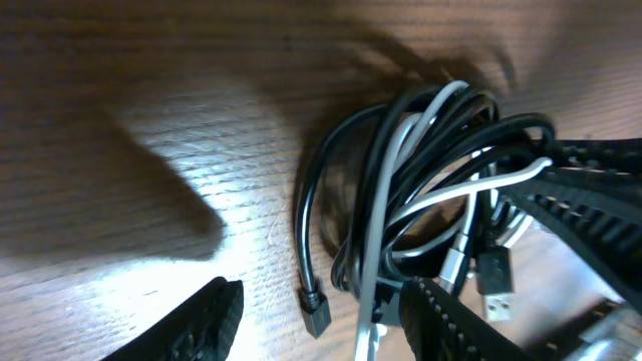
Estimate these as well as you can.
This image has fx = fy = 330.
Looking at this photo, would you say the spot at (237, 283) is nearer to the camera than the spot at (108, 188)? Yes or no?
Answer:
no
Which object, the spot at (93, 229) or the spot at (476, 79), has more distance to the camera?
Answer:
spot at (476, 79)
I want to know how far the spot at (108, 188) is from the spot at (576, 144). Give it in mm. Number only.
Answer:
154
